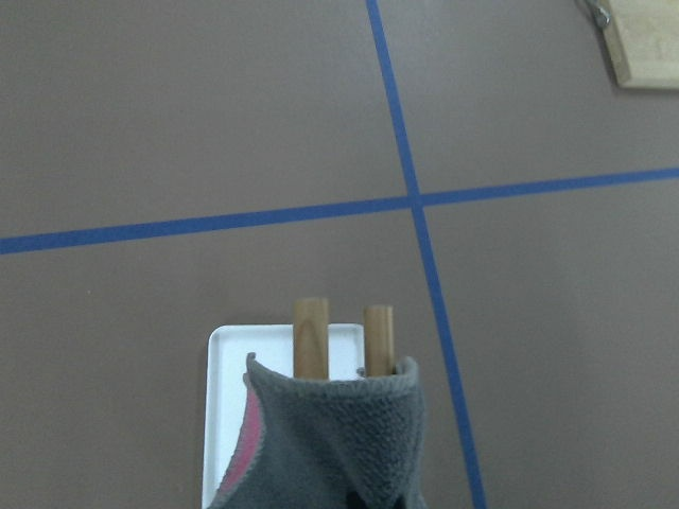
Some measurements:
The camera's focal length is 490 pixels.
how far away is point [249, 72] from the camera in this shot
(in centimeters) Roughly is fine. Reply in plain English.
The distance from the camera to point [249, 72] is 36cm.
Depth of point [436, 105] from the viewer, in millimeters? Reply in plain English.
The z-distance from the camera to point [436, 105] is 405mm.
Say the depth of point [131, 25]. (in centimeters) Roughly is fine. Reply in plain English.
Point [131, 25] is at a depth of 34cm.
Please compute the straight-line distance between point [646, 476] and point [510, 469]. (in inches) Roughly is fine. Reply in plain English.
Measured in 3D, the distance from point [646, 476] to point [510, 469] is 5in.
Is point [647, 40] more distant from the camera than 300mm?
yes
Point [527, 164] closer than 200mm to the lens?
no
